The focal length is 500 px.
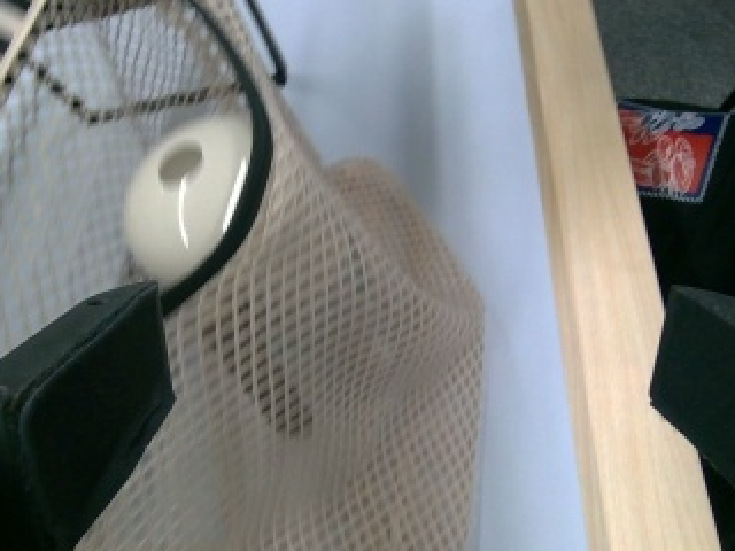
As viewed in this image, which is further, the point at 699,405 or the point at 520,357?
the point at 520,357

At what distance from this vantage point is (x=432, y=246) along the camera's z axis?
0.292 m

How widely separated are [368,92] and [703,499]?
1.071ft

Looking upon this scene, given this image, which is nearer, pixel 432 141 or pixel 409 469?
pixel 409 469

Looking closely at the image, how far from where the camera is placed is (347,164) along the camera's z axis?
1.029 ft

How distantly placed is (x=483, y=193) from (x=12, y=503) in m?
0.291

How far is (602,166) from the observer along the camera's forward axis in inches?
12.65

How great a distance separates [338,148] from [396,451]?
21.7 cm

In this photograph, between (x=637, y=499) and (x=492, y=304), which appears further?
(x=492, y=304)

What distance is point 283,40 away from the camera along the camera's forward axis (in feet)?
1.457

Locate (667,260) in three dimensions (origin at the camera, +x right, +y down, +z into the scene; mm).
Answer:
(234, -12, 388)

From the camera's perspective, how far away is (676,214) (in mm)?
394

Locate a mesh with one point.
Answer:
(361, 345)

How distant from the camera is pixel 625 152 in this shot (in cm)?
32.2

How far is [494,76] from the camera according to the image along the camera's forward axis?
0.356 metres

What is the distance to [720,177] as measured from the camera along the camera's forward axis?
0.388 meters

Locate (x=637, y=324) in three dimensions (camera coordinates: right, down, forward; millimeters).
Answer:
(147, 27, 272)

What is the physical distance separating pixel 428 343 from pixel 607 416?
0.100 metres
